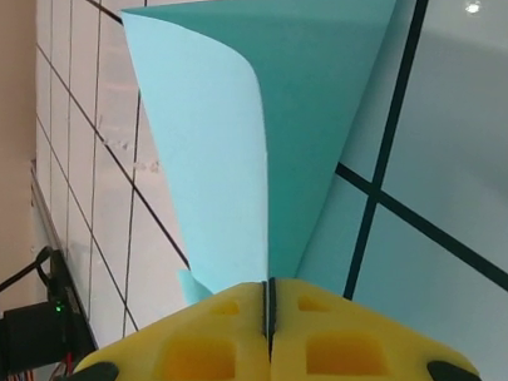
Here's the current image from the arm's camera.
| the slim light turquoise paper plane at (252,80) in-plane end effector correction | 0 centimeters to the left and 3 centimeters up |
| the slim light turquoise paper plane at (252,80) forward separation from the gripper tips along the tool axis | 3 centimeters |
